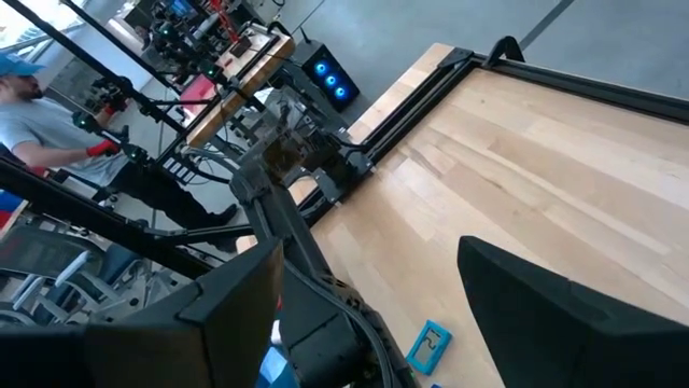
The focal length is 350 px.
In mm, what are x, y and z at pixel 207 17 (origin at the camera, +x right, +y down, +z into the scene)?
(-1134, -1449, 2902)

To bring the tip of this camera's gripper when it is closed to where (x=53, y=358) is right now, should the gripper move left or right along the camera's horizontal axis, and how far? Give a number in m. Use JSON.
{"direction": "left", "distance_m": 0.040}

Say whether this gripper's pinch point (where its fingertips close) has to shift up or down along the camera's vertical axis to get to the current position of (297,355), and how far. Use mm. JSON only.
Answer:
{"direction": "down", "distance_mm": 110}

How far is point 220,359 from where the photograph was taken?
64mm

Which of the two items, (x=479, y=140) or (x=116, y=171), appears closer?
(x=479, y=140)

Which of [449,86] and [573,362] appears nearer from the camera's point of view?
[573,362]

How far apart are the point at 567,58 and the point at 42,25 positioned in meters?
2.443

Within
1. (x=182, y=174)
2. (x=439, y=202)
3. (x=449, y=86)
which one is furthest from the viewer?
(x=182, y=174)

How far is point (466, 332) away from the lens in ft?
1.506

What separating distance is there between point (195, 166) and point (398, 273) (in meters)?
1.729

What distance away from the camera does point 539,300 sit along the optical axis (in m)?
0.070

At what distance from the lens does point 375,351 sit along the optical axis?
261 millimetres

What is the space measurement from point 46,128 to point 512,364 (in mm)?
2496

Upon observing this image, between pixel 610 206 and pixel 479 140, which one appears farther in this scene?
pixel 479 140

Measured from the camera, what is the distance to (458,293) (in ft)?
1.624

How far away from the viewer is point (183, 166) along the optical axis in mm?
1971

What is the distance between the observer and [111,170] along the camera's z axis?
2.052 m

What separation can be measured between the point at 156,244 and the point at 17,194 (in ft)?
0.715

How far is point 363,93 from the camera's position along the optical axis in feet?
9.060

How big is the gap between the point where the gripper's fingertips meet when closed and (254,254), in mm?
38

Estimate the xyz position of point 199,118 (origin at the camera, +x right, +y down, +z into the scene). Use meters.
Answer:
(-0.784, -0.401, 1.907)

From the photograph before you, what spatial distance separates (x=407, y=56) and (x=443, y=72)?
207.6 centimetres

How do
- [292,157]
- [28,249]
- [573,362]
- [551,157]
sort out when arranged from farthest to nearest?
[28,249] → [551,157] → [292,157] → [573,362]

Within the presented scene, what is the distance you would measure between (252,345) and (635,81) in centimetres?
192.9

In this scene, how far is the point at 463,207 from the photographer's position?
0.572m

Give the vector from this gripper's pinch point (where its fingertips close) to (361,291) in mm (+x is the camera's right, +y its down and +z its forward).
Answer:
(21, 154, 493)

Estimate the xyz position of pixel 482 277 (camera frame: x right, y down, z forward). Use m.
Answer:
(0.037, 0.023, 0.092)
